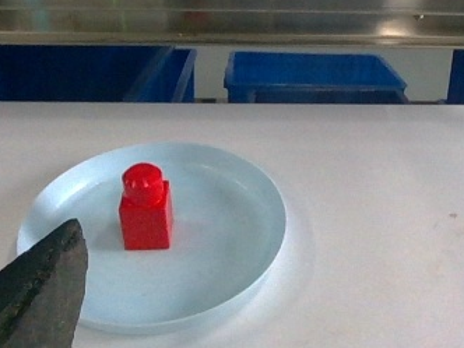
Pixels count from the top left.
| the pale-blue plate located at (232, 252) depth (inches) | 15.1 |
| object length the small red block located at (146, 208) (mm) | 61 |
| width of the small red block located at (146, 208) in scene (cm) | 3.5 |
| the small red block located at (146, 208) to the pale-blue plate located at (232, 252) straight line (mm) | 68 |
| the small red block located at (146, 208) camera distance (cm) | 36.3 |
